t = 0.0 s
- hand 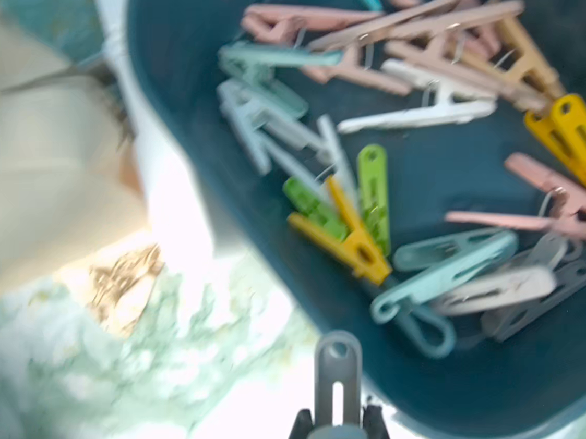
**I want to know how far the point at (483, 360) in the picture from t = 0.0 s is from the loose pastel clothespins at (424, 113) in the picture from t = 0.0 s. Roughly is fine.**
12 cm

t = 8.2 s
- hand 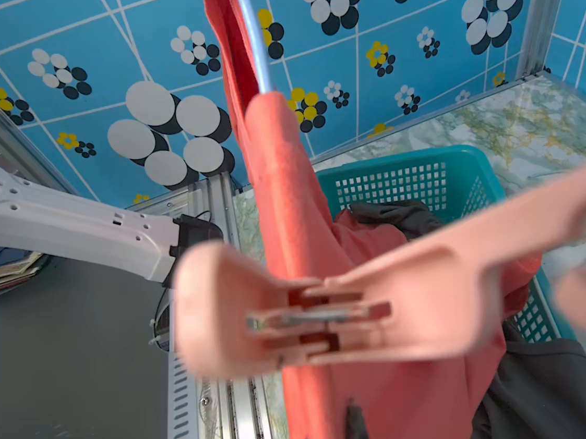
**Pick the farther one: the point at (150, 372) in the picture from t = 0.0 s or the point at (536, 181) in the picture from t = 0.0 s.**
The point at (150, 372) in the picture from t = 0.0 s

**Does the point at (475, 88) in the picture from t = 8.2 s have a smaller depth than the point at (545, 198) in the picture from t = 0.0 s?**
No

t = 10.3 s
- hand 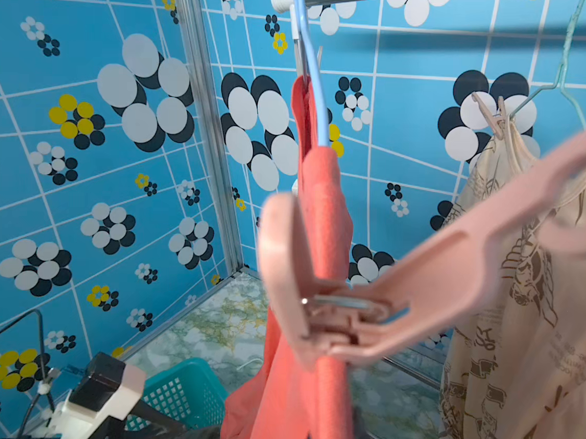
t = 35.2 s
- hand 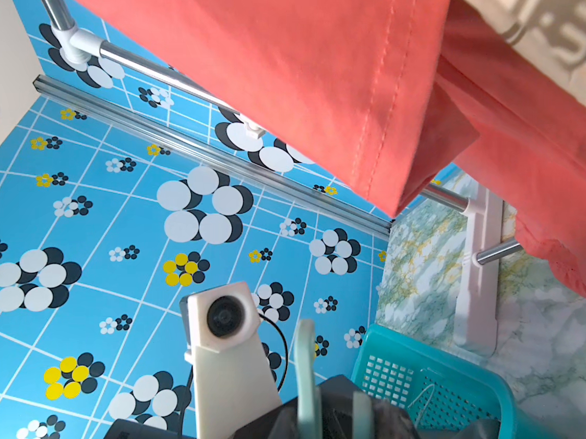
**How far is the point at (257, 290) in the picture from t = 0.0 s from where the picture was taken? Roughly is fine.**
22 cm

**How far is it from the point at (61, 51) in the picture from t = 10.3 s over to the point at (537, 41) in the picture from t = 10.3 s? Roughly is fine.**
79 cm

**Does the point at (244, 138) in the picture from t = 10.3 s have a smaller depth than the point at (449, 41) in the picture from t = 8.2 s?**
No

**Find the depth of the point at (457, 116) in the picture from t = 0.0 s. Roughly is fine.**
17 cm

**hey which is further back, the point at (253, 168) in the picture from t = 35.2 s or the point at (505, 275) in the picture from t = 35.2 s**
The point at (253, 168) in the picture from t = 35.2 s

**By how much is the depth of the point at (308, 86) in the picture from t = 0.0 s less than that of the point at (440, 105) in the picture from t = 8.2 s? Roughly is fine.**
61 cm

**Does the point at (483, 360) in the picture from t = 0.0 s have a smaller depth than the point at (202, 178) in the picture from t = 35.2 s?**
Yes

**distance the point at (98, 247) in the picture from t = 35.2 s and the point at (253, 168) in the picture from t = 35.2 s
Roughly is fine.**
41 cm

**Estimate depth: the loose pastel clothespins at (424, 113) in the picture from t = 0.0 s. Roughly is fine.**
17 cm

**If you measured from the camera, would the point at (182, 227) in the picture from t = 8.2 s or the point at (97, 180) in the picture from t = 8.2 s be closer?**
The point at (182, 227) in the picture from t = 8.2 s

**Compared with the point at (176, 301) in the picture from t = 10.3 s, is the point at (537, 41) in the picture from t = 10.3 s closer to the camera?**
Yes

